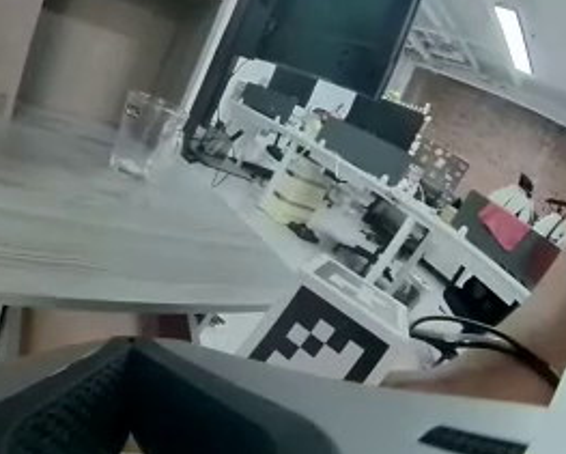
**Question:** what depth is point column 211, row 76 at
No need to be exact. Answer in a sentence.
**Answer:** It's roughly 40 inches from the lens.

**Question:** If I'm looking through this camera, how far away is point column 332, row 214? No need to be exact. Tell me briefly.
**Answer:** Somewhere near 159 inches.

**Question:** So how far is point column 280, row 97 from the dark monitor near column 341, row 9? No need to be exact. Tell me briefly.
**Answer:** About 92 inches apart.

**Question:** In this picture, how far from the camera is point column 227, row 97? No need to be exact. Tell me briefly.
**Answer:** About 140 inches from the camera.

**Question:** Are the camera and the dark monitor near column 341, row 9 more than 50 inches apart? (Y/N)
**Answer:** N.

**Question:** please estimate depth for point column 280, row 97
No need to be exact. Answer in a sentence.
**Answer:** I'd say 122 inches.

